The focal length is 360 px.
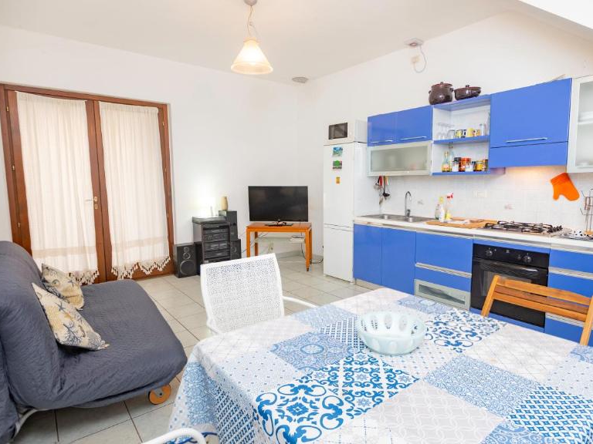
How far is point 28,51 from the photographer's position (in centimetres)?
400

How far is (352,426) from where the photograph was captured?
34.7 inches

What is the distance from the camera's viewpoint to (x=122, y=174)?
470 centimetres

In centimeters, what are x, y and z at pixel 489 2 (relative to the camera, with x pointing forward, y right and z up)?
(313, 171, 194)

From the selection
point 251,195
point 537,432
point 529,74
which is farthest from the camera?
point 251,195

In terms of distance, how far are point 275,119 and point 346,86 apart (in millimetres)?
1303

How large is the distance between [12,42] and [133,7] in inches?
60.7

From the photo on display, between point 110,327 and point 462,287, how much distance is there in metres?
2.87

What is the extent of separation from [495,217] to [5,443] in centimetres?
391

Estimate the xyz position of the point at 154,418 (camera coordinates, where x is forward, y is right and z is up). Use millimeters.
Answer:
(2087, -790, -1102)

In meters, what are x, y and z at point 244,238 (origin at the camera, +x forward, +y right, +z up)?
(5.67, -0.79, -0.26)

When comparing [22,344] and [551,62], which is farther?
[551,62]

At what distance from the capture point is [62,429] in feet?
6.62

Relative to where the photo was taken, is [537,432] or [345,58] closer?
[537,432]

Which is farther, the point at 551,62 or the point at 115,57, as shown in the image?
the point at 115,57

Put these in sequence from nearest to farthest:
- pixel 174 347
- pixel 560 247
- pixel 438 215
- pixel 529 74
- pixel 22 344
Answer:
pixel 22 344 < pixel 174 347 < pixel 560 247 < pixel 529 74 < pixel 438 215

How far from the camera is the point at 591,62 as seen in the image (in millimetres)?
2819

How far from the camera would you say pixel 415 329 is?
1348 millimetres

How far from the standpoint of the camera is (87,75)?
433 centimetres

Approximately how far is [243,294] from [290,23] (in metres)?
2.88

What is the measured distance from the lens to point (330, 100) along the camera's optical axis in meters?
5.39

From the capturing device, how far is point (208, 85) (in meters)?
5.17

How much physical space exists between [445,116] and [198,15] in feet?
8.73
